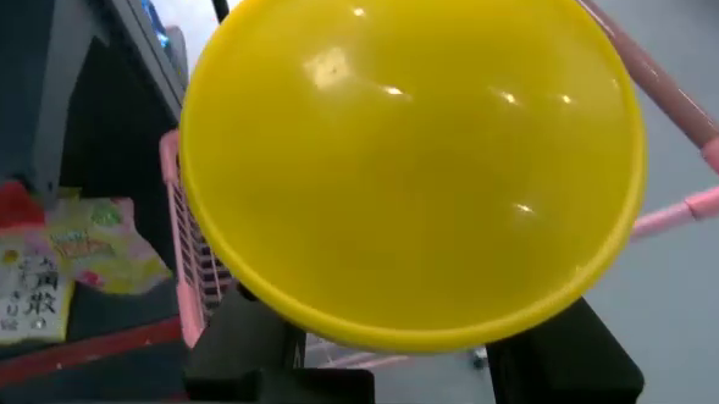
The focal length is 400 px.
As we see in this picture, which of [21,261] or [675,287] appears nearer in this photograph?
[21,261]

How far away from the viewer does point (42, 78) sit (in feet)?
1.112

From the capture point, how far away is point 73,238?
550mm

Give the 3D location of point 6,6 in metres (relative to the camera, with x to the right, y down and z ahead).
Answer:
(-0.343, -0.190, 0.387)

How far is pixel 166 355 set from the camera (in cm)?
98.3

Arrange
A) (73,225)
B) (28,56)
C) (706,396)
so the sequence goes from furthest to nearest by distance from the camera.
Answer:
1. (706,396)
2. (73,225)
3. (28,56)

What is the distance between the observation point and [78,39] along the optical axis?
0.407 m

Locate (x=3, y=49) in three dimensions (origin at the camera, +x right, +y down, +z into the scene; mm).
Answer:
(-319, -137, 356)

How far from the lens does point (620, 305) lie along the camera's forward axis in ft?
4.240

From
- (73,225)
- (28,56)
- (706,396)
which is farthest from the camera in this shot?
(706,396)

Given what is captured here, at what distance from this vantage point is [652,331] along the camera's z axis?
1.260 meters

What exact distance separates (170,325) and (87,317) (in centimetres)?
12.9

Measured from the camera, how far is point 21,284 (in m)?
0.637

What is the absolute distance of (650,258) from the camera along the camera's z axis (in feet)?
4.512

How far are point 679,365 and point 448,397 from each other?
0.716 metres

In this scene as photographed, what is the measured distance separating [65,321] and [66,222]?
19.8cm

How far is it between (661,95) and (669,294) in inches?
46.67

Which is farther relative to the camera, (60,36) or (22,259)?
(22,259)

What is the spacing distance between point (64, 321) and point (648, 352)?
1.476 meters

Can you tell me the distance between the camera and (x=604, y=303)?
1289mm

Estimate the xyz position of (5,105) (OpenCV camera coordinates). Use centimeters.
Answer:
(-28.7, -7.8, 32.3)

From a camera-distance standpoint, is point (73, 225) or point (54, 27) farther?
point (73, 225)

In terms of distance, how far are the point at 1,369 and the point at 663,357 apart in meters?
1.587
